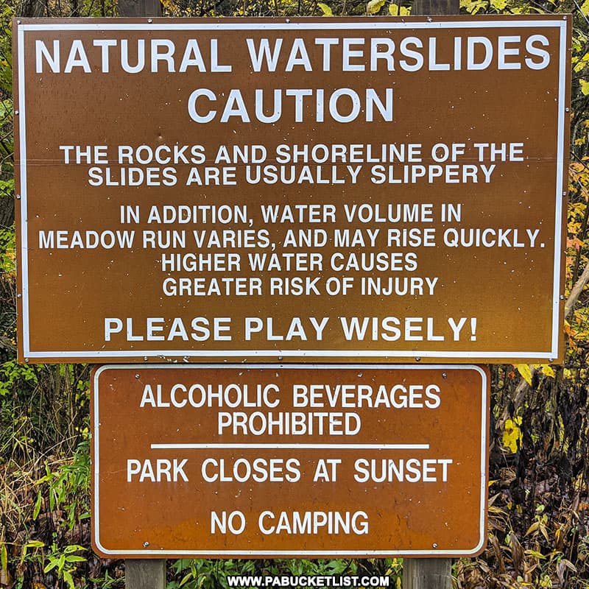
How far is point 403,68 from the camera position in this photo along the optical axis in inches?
79.4

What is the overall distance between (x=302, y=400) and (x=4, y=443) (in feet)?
9.64

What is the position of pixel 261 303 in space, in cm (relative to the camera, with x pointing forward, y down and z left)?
(206, 3, 12)

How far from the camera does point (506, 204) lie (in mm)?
2029

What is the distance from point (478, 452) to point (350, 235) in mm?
945

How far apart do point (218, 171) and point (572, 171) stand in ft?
9.36

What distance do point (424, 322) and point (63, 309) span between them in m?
1.33

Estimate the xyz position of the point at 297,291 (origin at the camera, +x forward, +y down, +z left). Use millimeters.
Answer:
(2057, -12, -9)

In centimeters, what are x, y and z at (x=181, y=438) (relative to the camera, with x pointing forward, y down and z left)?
(212, 54, 42)

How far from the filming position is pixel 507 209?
203cm

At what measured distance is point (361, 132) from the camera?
6.64 feet

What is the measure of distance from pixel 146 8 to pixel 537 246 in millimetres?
1663

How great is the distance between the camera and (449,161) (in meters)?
2.02

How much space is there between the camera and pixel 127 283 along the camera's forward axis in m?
2.06

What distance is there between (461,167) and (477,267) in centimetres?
36

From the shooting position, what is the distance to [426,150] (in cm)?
202

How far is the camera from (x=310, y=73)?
6.63 feet

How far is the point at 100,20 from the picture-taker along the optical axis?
2.02 metres
